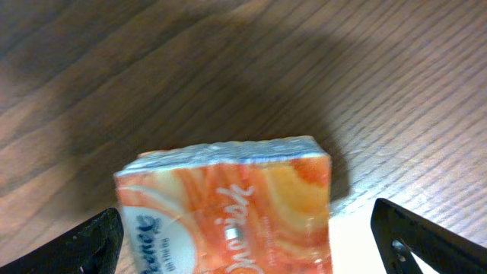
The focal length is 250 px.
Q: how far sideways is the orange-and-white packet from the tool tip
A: 0.5 centimeters left
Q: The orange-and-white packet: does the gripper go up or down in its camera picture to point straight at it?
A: up
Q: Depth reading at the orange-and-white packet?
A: about 8.0 centimeters
